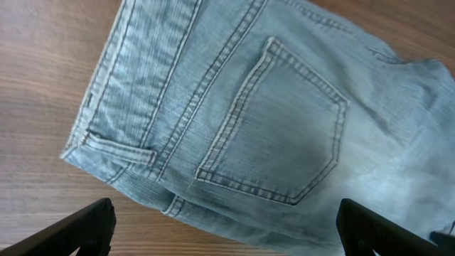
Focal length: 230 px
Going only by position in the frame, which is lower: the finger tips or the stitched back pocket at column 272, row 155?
The finger tips
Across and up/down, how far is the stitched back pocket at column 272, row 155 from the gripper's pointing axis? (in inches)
right 1.6, down 1.7
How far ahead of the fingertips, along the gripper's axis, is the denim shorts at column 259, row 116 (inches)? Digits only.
4.6
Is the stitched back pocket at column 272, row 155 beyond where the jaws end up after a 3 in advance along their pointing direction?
Yes
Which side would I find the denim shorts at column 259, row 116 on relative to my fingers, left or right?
right
